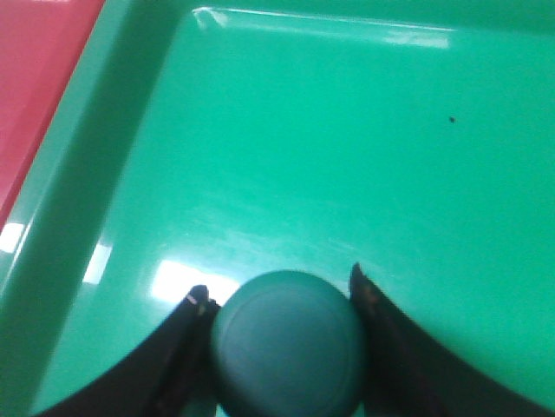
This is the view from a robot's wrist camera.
Input: Less than 0.1 metres between the lens and the surface at (453,203)?
Output: no
Input: How do the surface at (14,283) and the surface at (134,23) compare, which is closer to the camera?
Output: surface at (14,283)
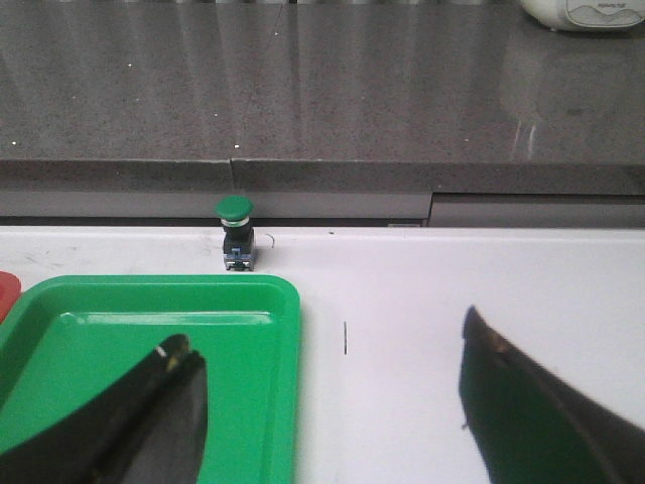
Input: Less than 1 metre between the lens and the surface at (437,138)?
Output: yes
Input: How do the surface at (87,144) and the surface at (21,435) compare, which is closer to the camera?
Output: surface at (21,435)
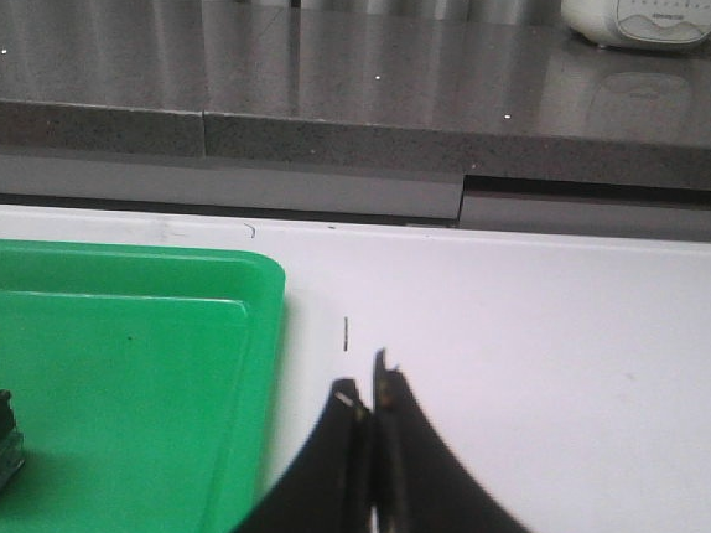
Input: Less than 0.04 metres between the lens and the surface at (361,462)?
Output: no
Input: How do the surface at (449,435) and the surface at (113,195) compare, which is closer to the camera?
Output: surface at (449,435)
